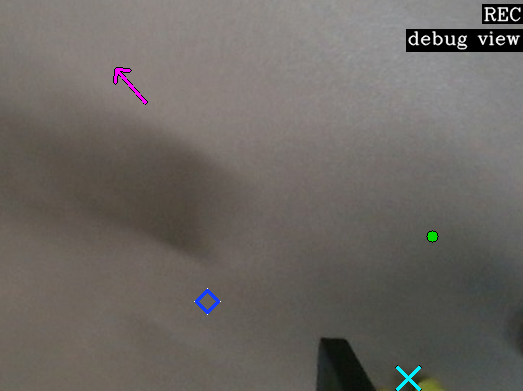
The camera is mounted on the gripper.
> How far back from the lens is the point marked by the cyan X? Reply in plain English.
That's 25.2 cm.
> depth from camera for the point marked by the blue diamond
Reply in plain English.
That's 22.3 cm.
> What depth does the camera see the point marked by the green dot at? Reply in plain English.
It's about 22.7 cm away.
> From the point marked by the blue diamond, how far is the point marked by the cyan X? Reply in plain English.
About 9.4 cm apart.
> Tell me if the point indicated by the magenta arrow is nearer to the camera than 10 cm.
no
